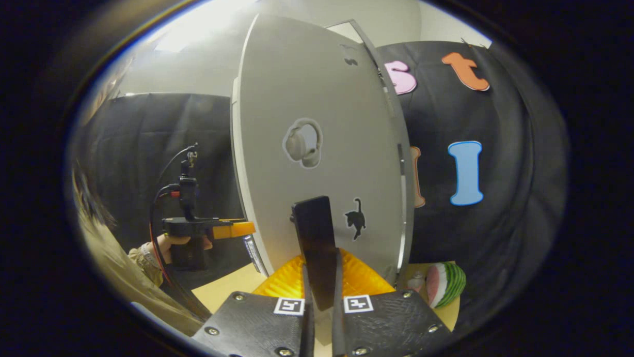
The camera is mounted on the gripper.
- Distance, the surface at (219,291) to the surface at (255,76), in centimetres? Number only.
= 82.0
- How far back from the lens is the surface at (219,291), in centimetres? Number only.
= 46.1
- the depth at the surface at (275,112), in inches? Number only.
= 5.1
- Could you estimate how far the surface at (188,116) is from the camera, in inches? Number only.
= 21.6
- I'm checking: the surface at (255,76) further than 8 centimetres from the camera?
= yes
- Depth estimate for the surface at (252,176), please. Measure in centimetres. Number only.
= 11.6
